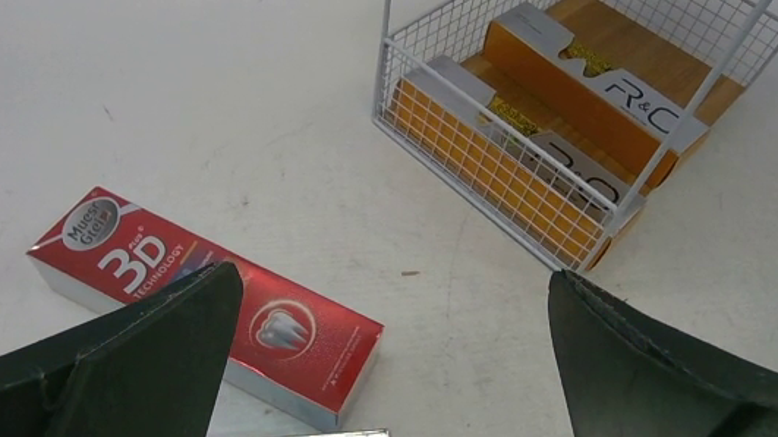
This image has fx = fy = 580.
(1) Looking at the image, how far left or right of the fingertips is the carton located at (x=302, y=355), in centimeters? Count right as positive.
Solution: -5.2
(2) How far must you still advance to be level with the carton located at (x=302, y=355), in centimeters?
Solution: 5.0
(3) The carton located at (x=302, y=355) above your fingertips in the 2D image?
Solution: no
